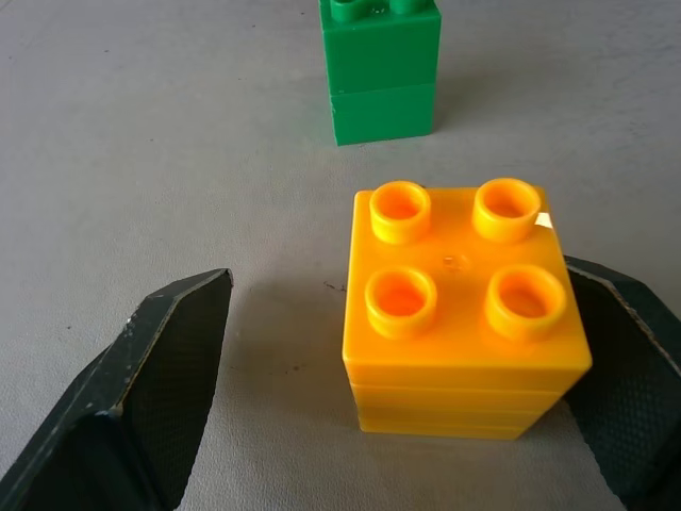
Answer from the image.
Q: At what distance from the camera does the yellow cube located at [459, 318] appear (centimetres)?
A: That's 6.4 centimetres.
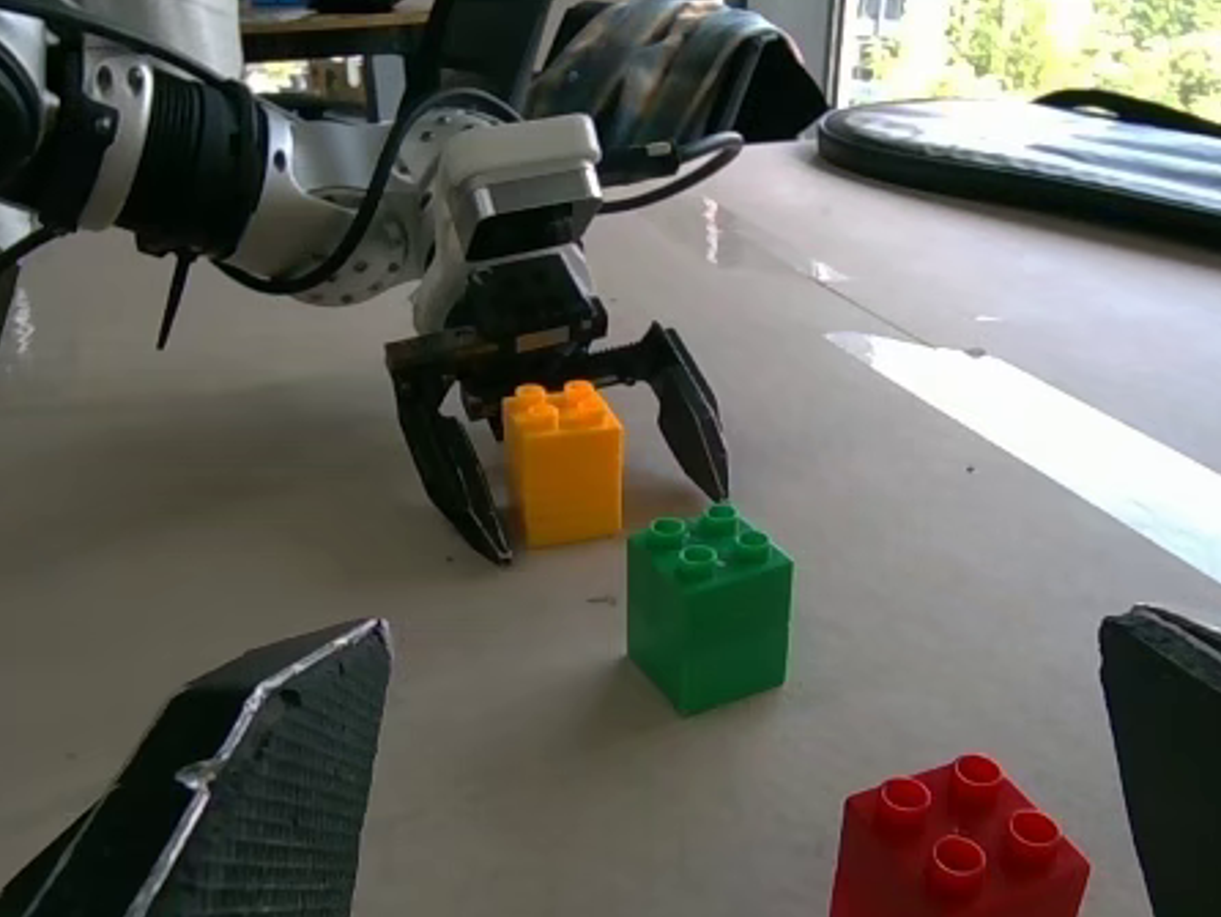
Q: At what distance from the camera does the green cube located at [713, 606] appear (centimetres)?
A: That's 26.4 centimetres.
